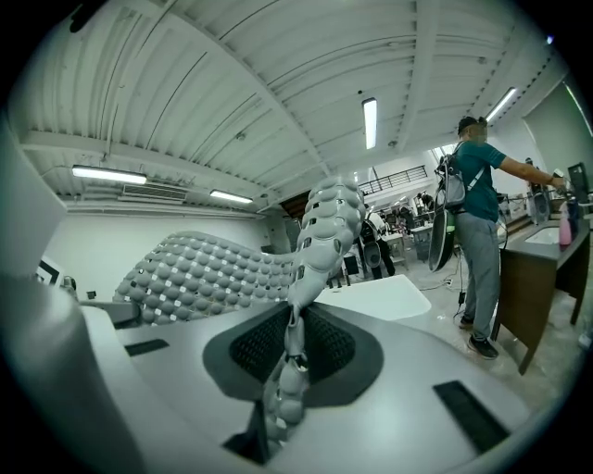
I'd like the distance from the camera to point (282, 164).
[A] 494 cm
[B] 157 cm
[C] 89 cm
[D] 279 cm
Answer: D
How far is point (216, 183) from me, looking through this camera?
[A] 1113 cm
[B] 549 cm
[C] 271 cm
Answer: C
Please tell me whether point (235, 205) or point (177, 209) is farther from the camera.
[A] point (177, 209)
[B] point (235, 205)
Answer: B
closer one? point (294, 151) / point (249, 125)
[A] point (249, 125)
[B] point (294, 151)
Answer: A
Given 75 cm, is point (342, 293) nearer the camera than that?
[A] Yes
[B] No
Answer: B
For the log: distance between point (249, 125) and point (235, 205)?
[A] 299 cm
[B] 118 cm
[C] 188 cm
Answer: A
